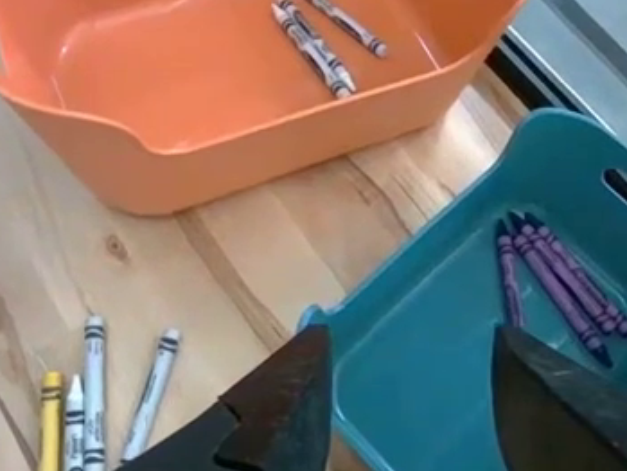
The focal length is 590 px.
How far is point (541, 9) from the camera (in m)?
1.696
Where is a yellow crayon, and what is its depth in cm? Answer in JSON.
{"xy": [51, 387], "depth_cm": 27.9}
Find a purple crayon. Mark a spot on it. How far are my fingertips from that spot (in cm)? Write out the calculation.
Where the fingertips would meet: at (426, 359), depth ≈ 10.9 cm
Purple crayon: at (574, 315), depth ≈ 33.1 cm
Ahead = object depth − fingertip depth = 33.1 − 10.9 = 22.2 cm
Right of the fingertips ≈ 10.6 cm
Down from the fingertips ≈ 1.3 cm
Distance = √(ahead² + right² + down²) = √(22.2² + 10.6² + 1.3²) = 24.6 cm
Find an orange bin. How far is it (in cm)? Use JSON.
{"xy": [123, 36], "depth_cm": 37.4}
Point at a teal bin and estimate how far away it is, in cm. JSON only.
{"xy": [414, 322], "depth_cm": 32.2}
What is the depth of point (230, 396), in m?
0.076
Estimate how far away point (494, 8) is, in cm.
33.0
